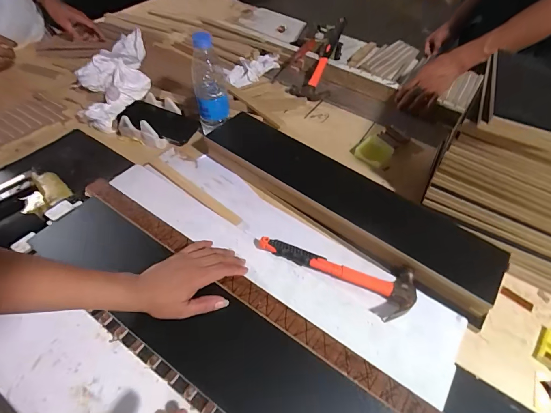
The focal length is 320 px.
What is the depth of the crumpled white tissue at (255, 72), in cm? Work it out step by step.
Edges: (226, 78), (278, 61)
Physical span ≈ 14.8 cm
Span in the image = √((278 - 226)² + (78 - 61)²) = 55 px
Depth = focal length · physical span / span in the image = 320 · 14.8 / 55 = 86.1 cm
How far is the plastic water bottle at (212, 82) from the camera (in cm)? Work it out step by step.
Edges: (200, 31), (214, 129)
Physical span ≈ 20.0 cm
Span in the image = √((214 - 200)² + (129 - 31)²) = 99 px
Depth = focal length · physical span / span in the image = 320 · 20.0 / 99 = 64.6 cm
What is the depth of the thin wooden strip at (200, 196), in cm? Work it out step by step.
Edges: (152, 160), (239, 224)
Physical span ≈ 20.2 cm
Span in the image = √((239 - 152)² + (224 - 160)²) = 108 px
Depth = focal length · physical span / span in the image = 320 · 20.2 / 108 = 59.9 cm
